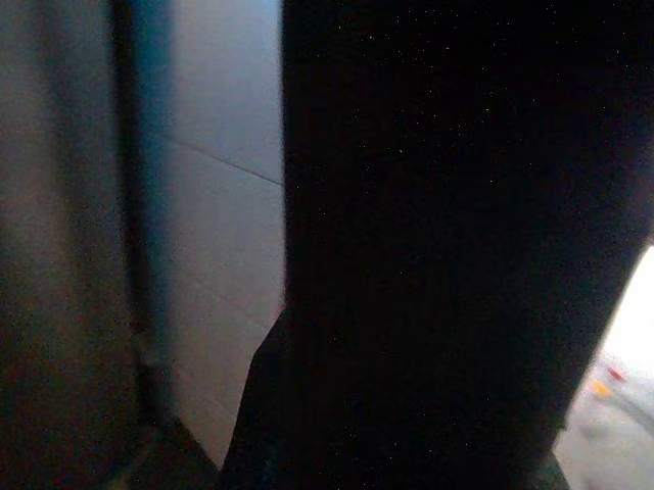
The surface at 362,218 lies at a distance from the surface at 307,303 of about 0.015 m.
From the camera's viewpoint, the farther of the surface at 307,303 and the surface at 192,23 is the surface at 192,23.
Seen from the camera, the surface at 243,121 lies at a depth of 0.538 m.
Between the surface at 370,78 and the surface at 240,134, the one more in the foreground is the surface at 370,78.
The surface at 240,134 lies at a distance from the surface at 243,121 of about 0.017 m.
